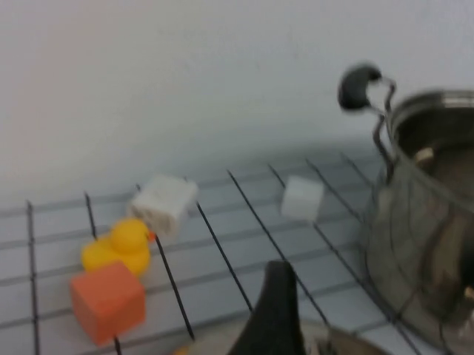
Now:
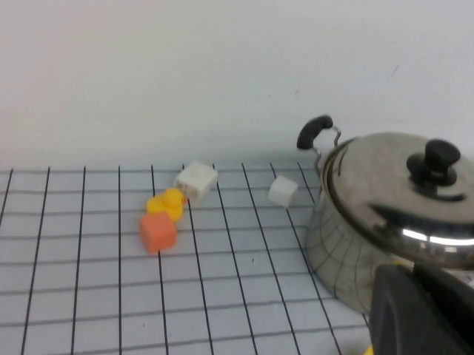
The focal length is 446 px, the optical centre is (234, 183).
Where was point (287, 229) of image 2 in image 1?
[327, 255]
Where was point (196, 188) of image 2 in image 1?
[167, 214]
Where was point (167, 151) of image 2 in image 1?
[108, 166]
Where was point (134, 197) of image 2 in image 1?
[59, 248]
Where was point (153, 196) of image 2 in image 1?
[94, 238]
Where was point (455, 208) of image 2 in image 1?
out of view
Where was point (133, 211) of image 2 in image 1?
[59, 271]
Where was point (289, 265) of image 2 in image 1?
[353, 315]
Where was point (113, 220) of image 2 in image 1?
[21, 294]
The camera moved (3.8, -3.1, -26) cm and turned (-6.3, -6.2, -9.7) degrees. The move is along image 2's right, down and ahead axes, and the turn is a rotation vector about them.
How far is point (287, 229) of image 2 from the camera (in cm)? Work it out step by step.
In image 1: (327, 255)
Lens distortion: small
Corrected for the turn = (327, 255) rotated by (6.3, 6.2, 9.7) degrees = (367, 226)
Disparity in x = 367 - 287 = 80 px
Pixels from centre = 367 - 234 = 133 px
Depth = (focal length * move right - pixels from centre * move ahead) / disparity = (446 * 3.8 - 133 * (-26)) / 80 = (1694.8 - (-3458)) / 80 = 5152.8 / 80 = 64.4 cm
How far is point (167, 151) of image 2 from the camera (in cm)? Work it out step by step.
In image 1: (108, 166)
Lens distortion: small
Corrected for the turn = (108, 166) rotated by (6.3, 6.2, 9.7) degrees = (166, 101)
Disparity in y = 101 - 151 = -50 px
Pixels from centre = 101 - 183 = -82 px
Depth = (focal length * move down - pixels from centre * move ahead) / disparity = (446 * (-3.1) - (-82) * (-26)) / (-50) = (-1382.6 - 2132) / (-50) = -3514.6 / (-50) = 70.3 cm
